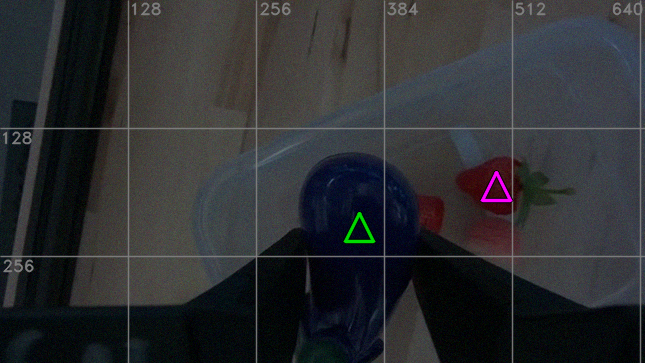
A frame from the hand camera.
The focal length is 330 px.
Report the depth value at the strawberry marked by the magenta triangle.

17.3 cm

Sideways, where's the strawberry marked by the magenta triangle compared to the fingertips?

8.0 cm to the right

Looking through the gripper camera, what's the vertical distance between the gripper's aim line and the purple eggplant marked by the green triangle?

1.4 cm up

